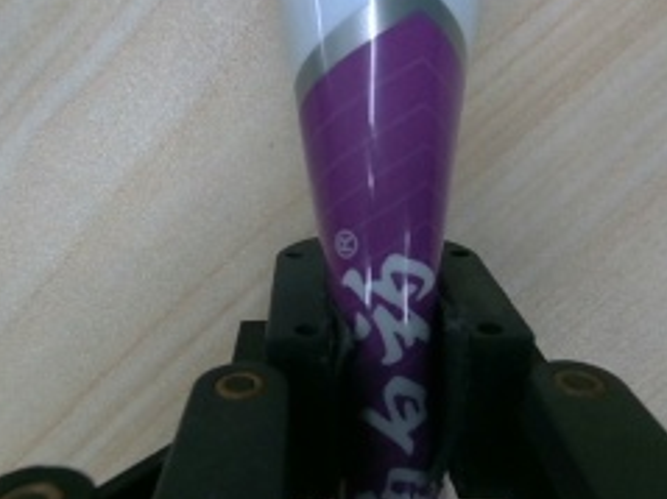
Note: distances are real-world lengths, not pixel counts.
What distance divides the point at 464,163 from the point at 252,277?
0.044m

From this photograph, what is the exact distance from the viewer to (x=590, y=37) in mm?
107

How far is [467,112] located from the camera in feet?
0.355

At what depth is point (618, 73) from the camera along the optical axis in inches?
4.24

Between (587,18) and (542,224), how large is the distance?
37 millimetres

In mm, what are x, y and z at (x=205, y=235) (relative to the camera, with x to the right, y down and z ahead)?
(-23, -3, 110)

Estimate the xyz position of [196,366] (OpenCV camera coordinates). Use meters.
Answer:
(-0.026, 0.022, 0.114)

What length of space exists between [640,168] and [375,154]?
57mm

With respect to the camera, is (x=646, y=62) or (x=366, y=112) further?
(x=646, y=62)

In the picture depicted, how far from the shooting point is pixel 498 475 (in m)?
0.079

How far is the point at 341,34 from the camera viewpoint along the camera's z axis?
0.266 ft

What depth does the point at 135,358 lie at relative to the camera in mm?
114

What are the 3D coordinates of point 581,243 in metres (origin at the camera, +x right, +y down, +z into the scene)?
(0.046, -0.001, 0.112)

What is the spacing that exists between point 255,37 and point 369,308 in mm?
53

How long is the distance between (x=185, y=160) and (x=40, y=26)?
0.034 m

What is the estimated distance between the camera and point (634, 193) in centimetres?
11.1

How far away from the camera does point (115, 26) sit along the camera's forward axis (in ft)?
0.343

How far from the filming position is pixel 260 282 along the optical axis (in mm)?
112

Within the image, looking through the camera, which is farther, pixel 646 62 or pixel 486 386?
pixel 646 62

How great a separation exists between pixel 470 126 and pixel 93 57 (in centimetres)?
6.8
